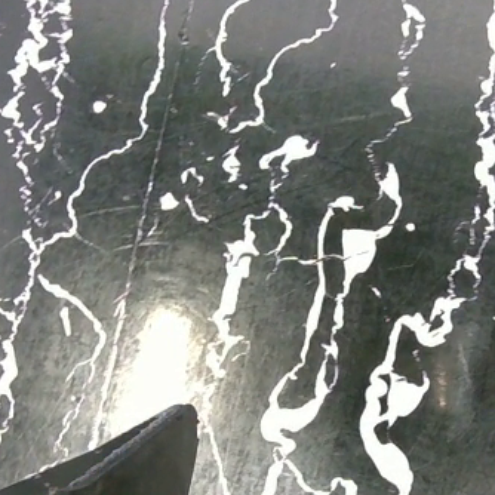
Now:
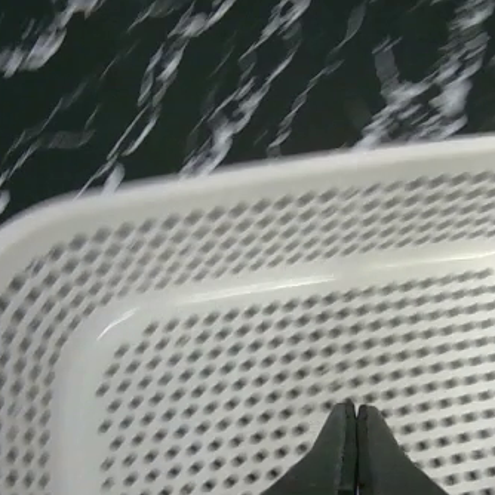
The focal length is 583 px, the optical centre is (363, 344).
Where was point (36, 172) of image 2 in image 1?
out of view
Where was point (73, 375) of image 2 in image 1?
out of view
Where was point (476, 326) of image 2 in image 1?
out of view
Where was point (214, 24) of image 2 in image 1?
out of view
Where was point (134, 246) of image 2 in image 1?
out of view
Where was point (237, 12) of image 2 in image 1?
out of view
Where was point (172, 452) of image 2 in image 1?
out of view
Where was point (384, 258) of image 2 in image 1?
out of view
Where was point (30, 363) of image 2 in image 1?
out of view
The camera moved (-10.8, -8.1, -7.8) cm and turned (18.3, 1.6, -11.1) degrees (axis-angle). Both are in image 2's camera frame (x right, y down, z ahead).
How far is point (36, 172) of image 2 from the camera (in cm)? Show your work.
In image 1: out of view, so can't triangulate
Depth by eye ≈ 37.4 cm
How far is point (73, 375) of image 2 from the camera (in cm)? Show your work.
In image 1: out of view, so can't triangulate
Depth by eye ≈ 33.5 cm
